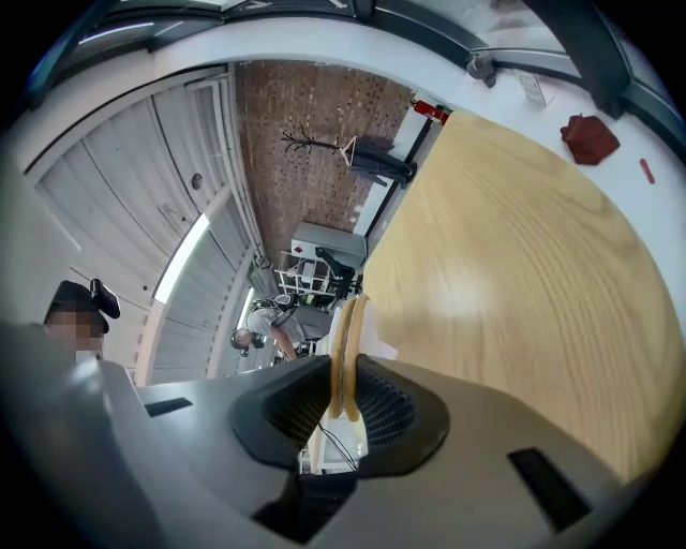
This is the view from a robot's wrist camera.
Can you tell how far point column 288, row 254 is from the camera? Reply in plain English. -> Looking through the camera, point column 288, row 254 is about 4.38 m away.
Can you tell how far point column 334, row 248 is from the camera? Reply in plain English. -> Looking through the camera, point column 334, row 248 is about 3.12 m away.
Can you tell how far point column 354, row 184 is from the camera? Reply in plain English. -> Looking through the camera, point column 354, row 184 is about 2.48 m away.
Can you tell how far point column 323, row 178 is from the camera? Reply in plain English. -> Looking through the camera, point column 323, row 178 is about 2.43 m away.
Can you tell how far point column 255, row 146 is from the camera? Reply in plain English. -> Looking through the camera, point column 255, row 146 is about 1.92 m away.
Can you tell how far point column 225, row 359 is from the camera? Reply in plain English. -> Looking through the camera, point column 225, row 359 is about 3.29 m away.
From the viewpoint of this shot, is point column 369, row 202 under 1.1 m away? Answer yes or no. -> No
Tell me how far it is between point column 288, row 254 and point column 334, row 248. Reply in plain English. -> The straight-line distance between point column 288, row 254 and point column 334, row 248 is 1.86 m.
